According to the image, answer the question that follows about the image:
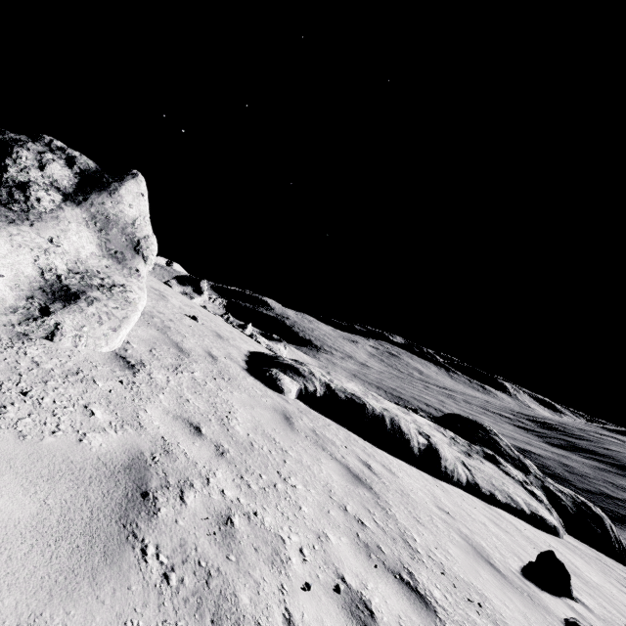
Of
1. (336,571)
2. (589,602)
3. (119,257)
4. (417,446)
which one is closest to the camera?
(336,571)

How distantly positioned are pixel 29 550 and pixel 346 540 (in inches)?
110

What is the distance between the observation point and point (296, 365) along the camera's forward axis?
32.1ft

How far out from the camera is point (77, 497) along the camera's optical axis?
1929 mm

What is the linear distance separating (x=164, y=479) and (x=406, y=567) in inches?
113

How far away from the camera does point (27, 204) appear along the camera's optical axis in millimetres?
4395

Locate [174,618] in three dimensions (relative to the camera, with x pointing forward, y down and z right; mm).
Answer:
(1628, 1590, -720)

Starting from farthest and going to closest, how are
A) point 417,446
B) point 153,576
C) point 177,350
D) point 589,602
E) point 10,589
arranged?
1. point 417,446
2. point 589,602
3. point 177,350
4. point 153,576
5. point 10,589

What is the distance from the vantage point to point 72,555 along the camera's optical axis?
1.61 meters

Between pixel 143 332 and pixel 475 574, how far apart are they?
21.7 ft

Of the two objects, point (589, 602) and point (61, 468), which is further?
point (589, 602)

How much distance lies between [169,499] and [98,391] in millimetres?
1431

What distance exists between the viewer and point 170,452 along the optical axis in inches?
115

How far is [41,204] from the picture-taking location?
4.51 meters

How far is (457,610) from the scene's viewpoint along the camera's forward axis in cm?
331

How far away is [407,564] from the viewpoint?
359 centimetres

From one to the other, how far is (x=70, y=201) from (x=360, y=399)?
8.45 meters

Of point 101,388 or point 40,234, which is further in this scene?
point 40,234

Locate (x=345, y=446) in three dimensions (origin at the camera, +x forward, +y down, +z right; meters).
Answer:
(6.74, 2.87, 0.71)

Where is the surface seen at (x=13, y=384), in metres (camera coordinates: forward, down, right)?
(2.49, 0.57, -2.38)

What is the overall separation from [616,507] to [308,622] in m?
114

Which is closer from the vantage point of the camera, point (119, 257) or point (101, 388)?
point (101, 388)

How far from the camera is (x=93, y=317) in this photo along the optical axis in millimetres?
4020
